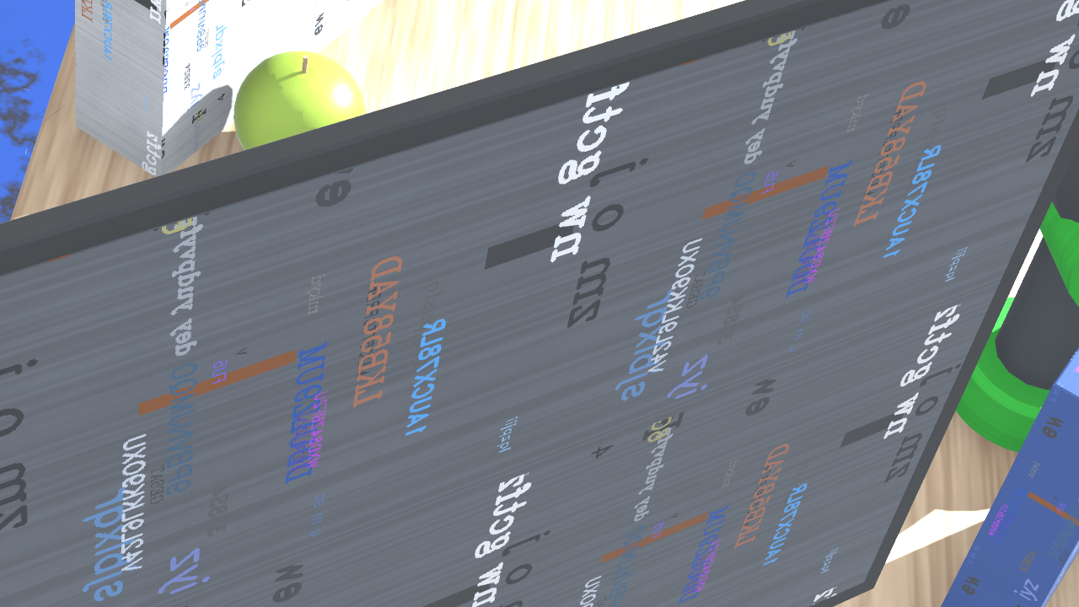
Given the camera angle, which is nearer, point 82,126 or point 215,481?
point 215,481

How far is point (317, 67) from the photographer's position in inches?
45.09

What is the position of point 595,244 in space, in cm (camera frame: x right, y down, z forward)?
(1.6, -1.7, 63.9)

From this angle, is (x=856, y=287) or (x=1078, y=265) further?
(x=1078, y=265)

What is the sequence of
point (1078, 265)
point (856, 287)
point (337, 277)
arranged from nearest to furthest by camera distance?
point (337, 277) → point (856, 287) → point (1078, 265)

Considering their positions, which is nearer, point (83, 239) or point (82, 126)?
point (83, 239)

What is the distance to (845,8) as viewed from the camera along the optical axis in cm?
62.0

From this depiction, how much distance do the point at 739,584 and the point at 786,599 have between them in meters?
0.04

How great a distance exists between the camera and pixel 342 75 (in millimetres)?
1151

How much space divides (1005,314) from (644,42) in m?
0.59

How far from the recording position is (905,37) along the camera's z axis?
0.65m

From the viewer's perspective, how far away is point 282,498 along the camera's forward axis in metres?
0.65

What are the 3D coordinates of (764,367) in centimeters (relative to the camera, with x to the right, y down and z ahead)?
(7.4, 2.1, 74.9)

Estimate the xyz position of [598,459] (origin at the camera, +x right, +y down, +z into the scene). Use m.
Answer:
(0.019, 0.050, 0.734)

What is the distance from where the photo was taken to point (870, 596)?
1.06 meters

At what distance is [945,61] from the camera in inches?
26.28

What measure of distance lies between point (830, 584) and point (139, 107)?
43.8cm

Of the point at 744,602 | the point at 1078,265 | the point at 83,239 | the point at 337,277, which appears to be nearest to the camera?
the point at 83,239

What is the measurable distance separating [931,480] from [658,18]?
0.34 metres

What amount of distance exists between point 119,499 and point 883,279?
272 mm

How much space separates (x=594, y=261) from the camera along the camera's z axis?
646 millimetres

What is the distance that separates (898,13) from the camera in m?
0.64

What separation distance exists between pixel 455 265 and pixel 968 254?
0.23 meters
